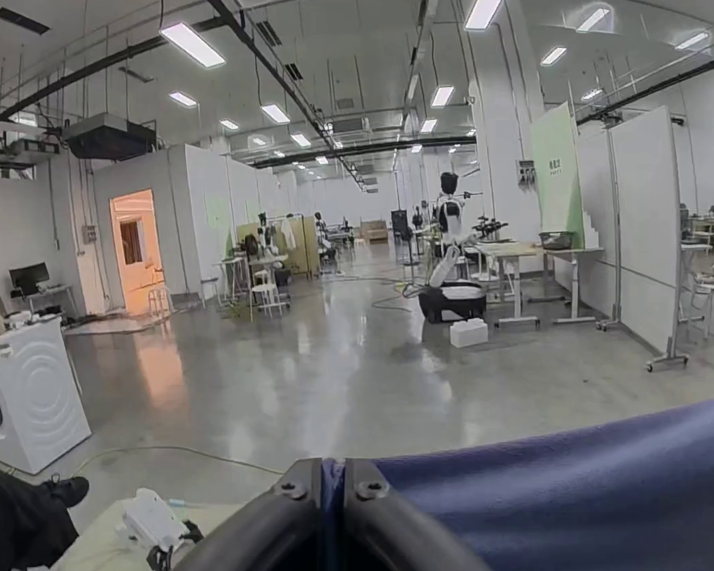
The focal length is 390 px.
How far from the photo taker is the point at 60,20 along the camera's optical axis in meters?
3.591

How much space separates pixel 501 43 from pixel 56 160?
26.011 feet

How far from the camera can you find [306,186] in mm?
7100

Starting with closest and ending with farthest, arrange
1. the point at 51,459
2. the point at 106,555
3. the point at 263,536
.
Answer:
the point at 263,536
the point at 106,555
the point at 51,459

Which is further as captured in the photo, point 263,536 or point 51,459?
point 51,459

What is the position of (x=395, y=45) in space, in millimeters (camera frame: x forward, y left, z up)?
(6062, -746, 4287)

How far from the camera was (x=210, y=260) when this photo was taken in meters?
6.454

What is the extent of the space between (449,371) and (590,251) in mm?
1830

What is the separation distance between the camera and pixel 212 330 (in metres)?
4.738

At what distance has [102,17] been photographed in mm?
3791

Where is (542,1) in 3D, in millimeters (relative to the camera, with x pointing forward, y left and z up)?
(4826, -3140, 4704)

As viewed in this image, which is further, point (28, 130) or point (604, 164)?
point (28, 130)

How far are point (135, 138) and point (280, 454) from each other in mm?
6080

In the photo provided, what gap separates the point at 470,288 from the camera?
12.654 feet

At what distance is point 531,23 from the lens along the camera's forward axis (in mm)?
5110

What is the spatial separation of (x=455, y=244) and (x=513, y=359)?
4.663ft

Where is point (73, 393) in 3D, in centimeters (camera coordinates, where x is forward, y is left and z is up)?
(193.6, 178.6, -68.0)

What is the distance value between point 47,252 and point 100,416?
516.1 cm

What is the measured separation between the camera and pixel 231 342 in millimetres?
4091

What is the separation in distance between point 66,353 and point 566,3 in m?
8.039

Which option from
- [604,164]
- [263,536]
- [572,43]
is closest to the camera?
[263,536]

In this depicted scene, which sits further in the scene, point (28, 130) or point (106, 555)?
point (28, 130)

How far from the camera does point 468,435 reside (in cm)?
190.3
